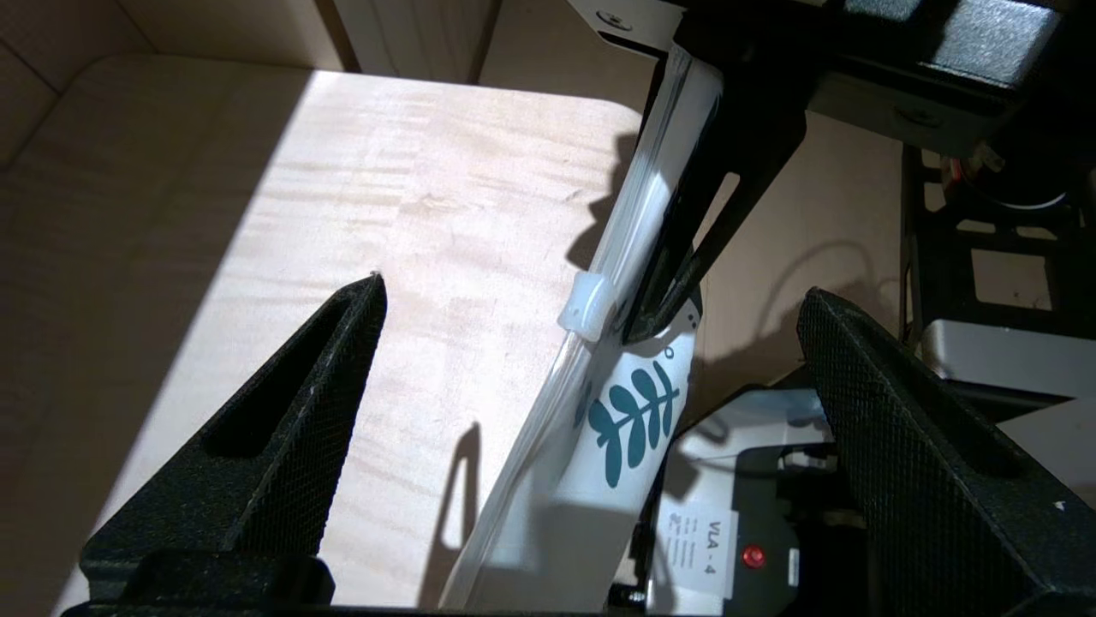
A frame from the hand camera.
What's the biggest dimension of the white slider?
~13mm
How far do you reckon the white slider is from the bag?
~56mm
